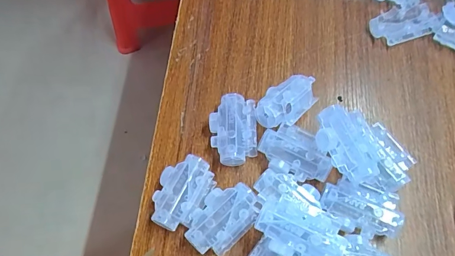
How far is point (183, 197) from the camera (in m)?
0.312
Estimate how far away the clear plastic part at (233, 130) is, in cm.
34.8
